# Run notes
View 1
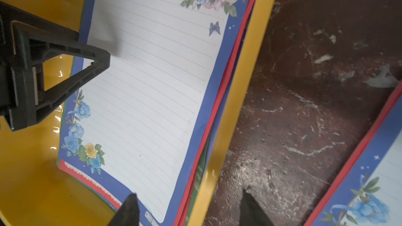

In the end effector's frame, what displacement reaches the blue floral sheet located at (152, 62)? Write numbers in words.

thirty-five millimetres to the left; seventeen millimetres up; one hundred twenty-three millimetres forward

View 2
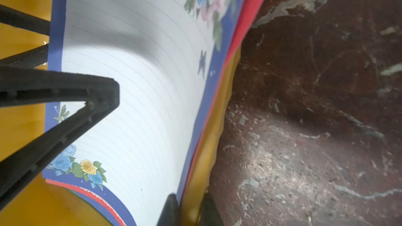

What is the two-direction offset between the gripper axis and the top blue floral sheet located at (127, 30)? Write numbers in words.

forty-three millimetres to the left; fifty-four millimetres up

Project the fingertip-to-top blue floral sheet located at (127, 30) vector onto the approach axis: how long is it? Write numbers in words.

eighty-two millimetres

